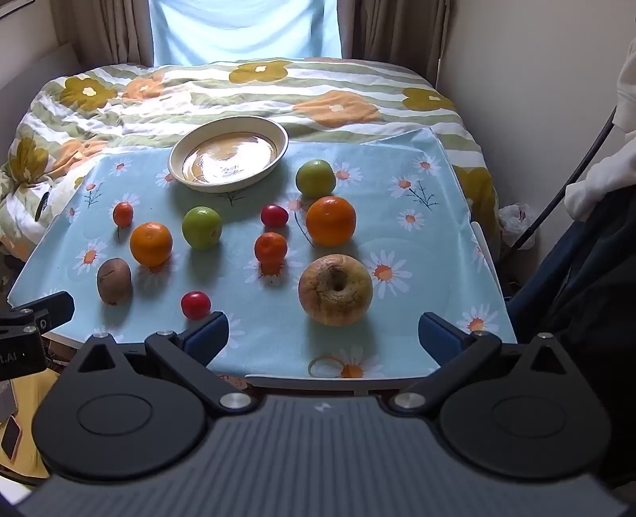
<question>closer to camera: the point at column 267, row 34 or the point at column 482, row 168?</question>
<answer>The point at column 482, row 168</answer>
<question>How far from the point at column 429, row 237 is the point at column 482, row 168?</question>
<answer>49.1 centimeters</answer>
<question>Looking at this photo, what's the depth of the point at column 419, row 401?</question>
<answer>5.6 centimeters</answer>
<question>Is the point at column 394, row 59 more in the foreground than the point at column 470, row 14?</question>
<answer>No</answer>
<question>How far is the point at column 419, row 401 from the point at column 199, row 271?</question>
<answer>33.5 centimeters</answer>
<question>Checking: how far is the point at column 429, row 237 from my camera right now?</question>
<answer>38.5 centimeters</answer>
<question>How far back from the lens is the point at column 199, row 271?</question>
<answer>34.4 centimeters</answer>
